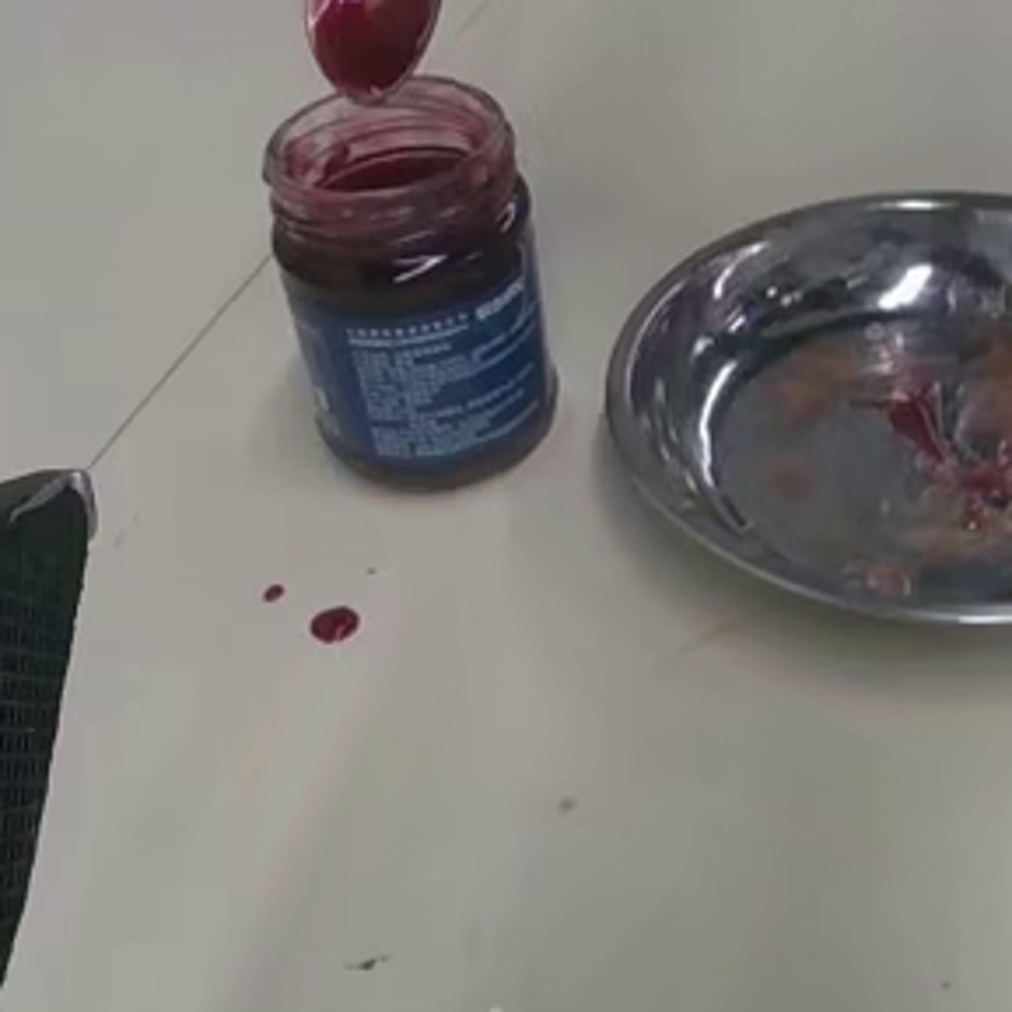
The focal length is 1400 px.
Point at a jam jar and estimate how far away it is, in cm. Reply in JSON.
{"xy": [397, 197], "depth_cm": 27.8}
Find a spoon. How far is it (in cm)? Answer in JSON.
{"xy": [397, 12], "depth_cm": 27.8}
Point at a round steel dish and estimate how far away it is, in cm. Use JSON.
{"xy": [856, 390], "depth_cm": 32.0}
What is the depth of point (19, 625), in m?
0.085
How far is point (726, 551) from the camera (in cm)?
26.6
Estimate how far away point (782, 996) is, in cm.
21.8
